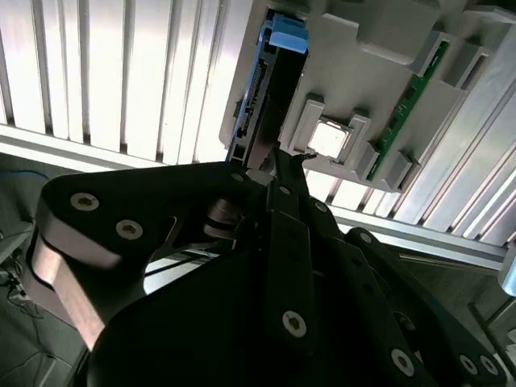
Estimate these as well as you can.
Find the true width of the processor chip at x=330, y=138. 0.03 m.
distance from camera to the processor chip at x=330, y=138? 0.31 m.
Estimate how far from the lens the green memory stick at x=408, y=109 is. 0.28 m.
